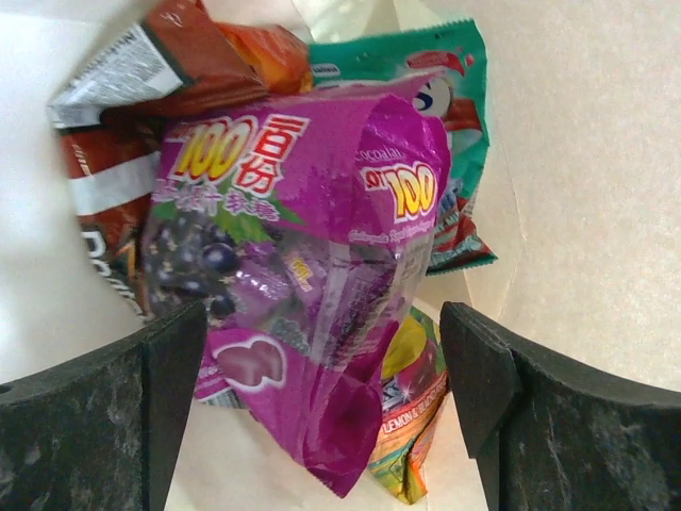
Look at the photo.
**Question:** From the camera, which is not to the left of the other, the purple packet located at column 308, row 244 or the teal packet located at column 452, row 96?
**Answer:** the teal packet

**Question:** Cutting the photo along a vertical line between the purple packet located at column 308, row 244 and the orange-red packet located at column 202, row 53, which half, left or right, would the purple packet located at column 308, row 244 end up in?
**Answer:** right

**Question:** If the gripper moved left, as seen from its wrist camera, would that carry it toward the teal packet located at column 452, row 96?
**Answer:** no

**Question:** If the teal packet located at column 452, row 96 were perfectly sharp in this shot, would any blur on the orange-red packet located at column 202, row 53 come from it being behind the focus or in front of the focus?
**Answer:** in front of the focus

